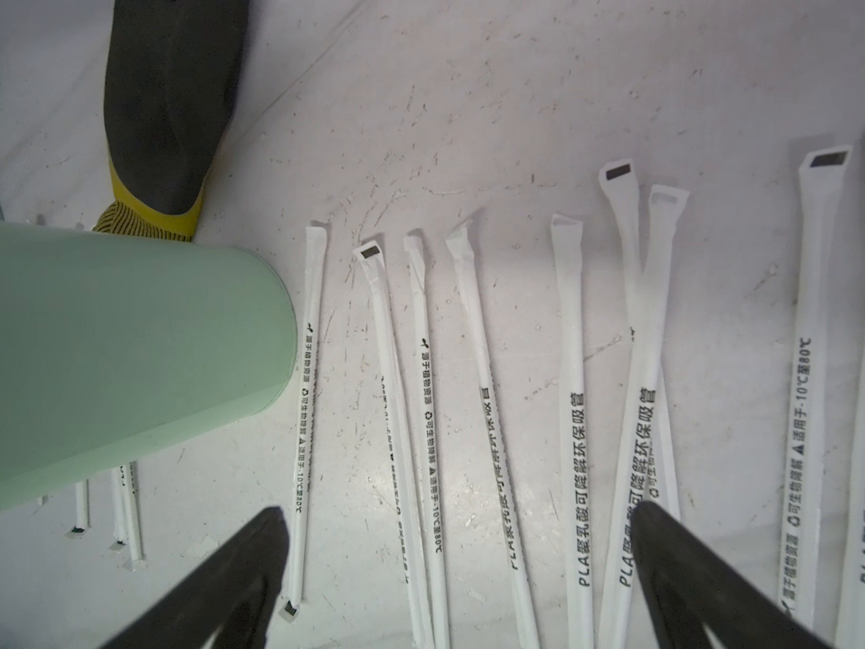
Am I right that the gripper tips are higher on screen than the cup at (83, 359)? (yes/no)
No.
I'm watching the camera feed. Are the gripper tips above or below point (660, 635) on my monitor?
Above.
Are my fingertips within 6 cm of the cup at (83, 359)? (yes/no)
No.
